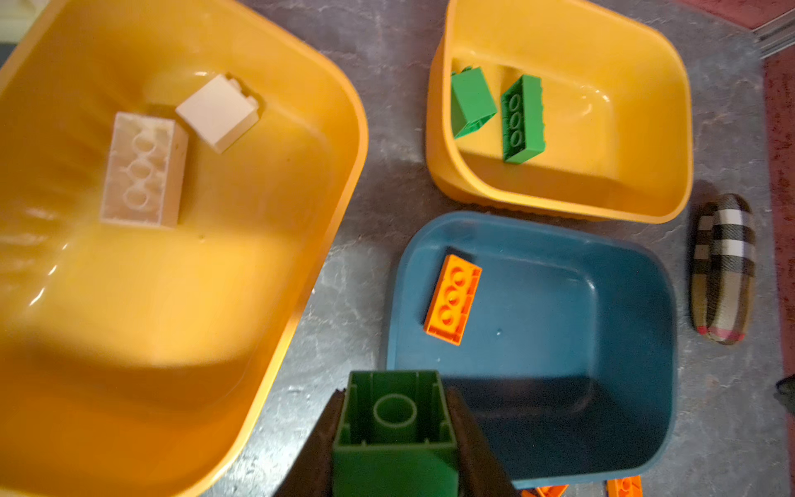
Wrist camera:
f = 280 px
- Suppose you stand behind the camera facing the same way. Which shoulder, left or right, is the green brick at <523, 142> closer to?
- Right.
- Pushing the plaid case at <713, 276> from its right side in the image, would it travel toward the middle or the edge of the photo?
- The middle.
